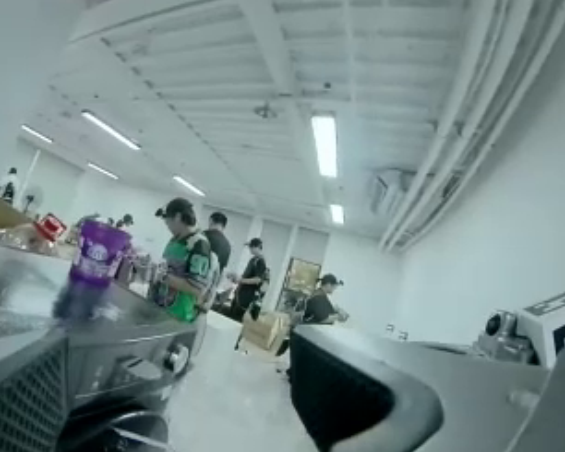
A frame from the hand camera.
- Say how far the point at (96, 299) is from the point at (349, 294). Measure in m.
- roughly 5.05 metres
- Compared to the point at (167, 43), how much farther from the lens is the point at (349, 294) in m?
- roughly 3.29 metres
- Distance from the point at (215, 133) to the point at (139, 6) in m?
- roughly 2.16 metres
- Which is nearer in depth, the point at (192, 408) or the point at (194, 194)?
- the point at (192, 408)
